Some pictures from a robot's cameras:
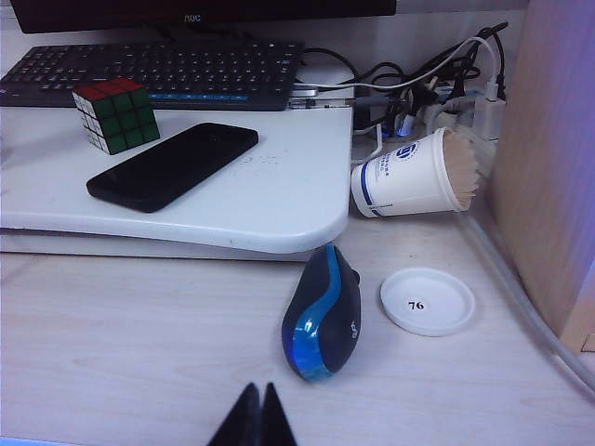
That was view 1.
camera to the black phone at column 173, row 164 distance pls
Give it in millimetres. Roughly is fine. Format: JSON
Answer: {"estimate_mm": 393}
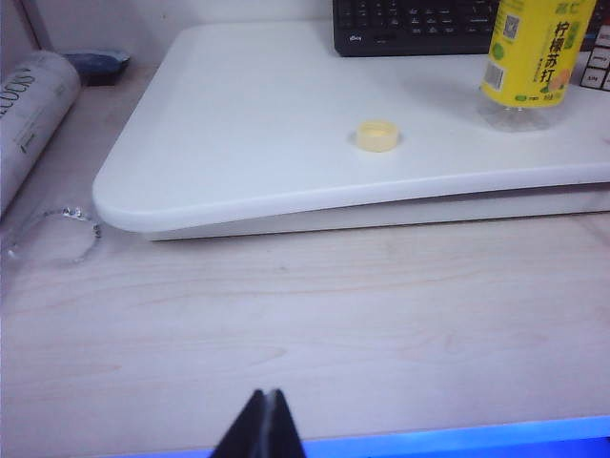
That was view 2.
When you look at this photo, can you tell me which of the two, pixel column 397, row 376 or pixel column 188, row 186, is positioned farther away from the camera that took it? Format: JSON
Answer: {"estimate": "pixel column 188, row 186"}
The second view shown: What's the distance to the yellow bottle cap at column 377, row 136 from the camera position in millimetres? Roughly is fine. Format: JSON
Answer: {"estimate_mm": 341}
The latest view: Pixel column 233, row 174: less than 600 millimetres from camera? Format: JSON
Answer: {"estimate": true}
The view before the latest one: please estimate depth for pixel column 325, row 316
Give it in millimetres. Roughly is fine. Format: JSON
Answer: {"estimate_mm": 251}
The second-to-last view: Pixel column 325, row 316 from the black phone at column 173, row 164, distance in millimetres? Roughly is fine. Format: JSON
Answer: {"estimate_mm": 223}
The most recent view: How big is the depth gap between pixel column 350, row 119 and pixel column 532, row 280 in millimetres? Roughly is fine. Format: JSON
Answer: {"estimate_mm": 80}
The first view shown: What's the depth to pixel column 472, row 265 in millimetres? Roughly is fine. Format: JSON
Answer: {"estimate_mm": 362}
